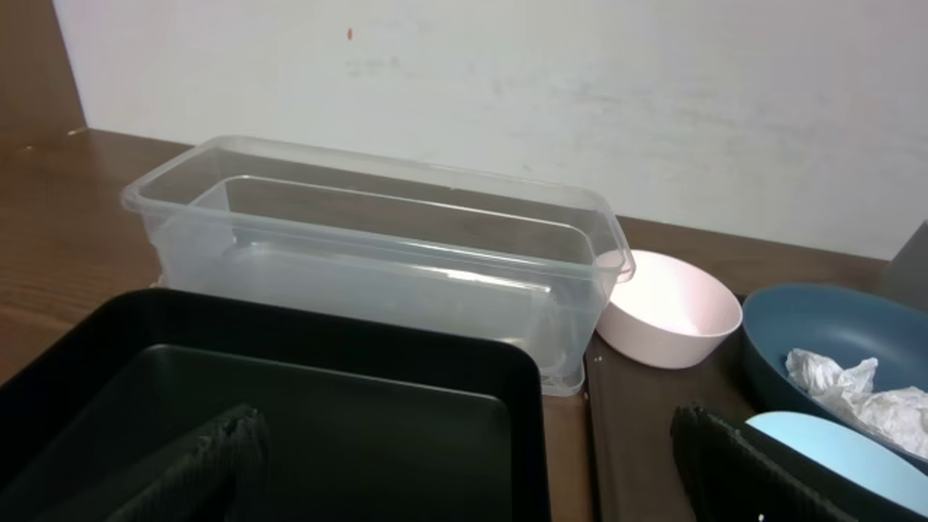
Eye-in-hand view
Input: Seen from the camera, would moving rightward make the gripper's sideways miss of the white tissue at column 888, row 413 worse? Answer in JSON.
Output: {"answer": "no"}
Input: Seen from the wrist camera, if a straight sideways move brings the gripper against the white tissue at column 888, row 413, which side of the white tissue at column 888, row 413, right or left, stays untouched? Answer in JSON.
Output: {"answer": "right"}
